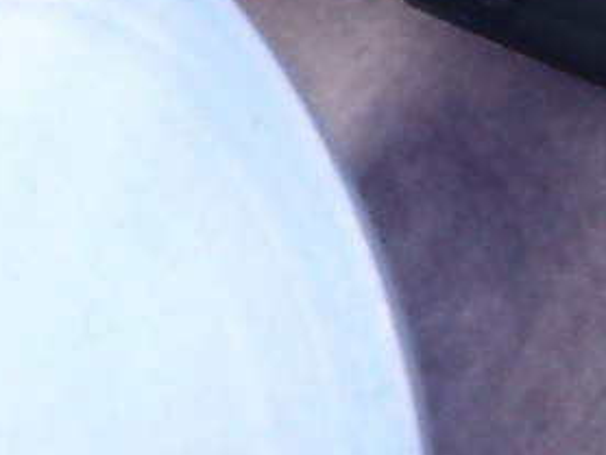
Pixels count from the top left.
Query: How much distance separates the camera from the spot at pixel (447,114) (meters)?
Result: 0.315
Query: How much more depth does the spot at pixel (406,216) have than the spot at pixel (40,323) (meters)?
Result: 0.136
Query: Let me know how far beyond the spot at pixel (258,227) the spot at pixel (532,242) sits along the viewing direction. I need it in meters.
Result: 0.146
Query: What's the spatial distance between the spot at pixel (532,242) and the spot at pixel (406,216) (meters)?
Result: 0.044
